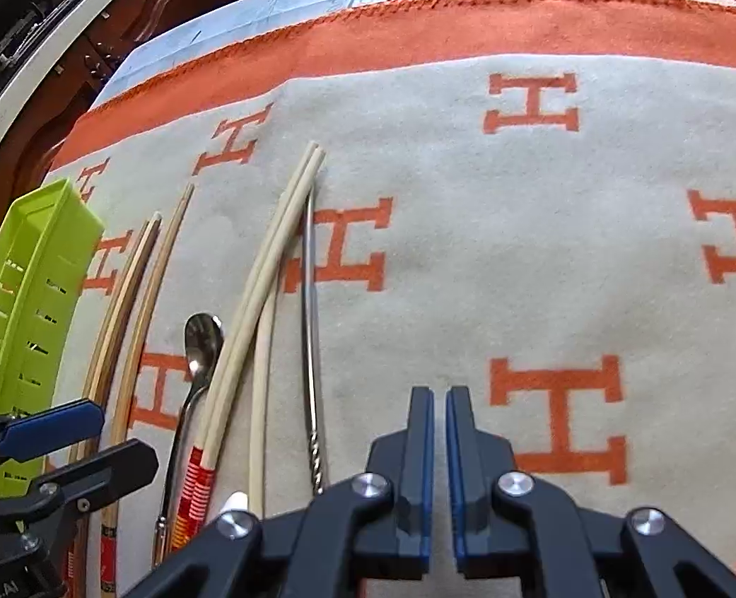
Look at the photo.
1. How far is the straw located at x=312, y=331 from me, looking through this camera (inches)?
6.7 in
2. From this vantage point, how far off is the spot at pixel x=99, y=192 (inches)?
11.3 in
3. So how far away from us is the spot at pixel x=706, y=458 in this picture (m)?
0.102 m
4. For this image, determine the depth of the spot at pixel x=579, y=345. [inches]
5.3 in
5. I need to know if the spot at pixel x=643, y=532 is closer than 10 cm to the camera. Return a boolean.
true
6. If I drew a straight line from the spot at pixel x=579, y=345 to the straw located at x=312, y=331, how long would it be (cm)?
10.1 cm
